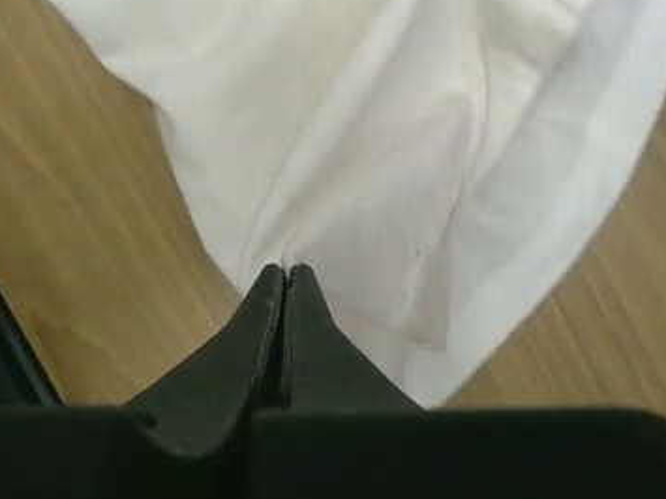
Operator: Find the distance between pixel 428,49 and the camera. Give it in mm. No need to be exact. Answer in a sentence.
Robot: Along the camera's viewing axis, pixel 428,49 is 233 millimetres out.
Operator: how much behind pixel 248,306 is pixel 588,394
Give it in mm. No need to be exact. Answer in a sentence.
Robot: Taking pixel 248,306 as the reference, pixel 588,394 is farther away by 155 millimetres.
Operator: what's the real distance pixel 588,394 to pixel 256,32
Give it in mm. No need to be exact. Answer in a sentence.
Robot: A string stretched from pixel 588,394 to pixel 256,32 would measure 176 millimetres.
Operator: How far from the camera would you say pixel 351,102 is, in mm? No need to be exact. Answer in a sentence.
Robot: As far as I can tell, pixel 351,102 is 227 millimetres from the camera.
Operator: What's the z-distance of pixel 256,32 from the camera, in mm? No need to be exact. Answer in a sentence.
Robot: From the viewpoint of this photo, pixel 256,32 is 239 millimetres away.
Operator: distance camera pixel 229,17
Give it in mm. No need to be exact. Answer in a sentence.
Robot: Pixel 229,17 sits 237 millimetres from the camera.
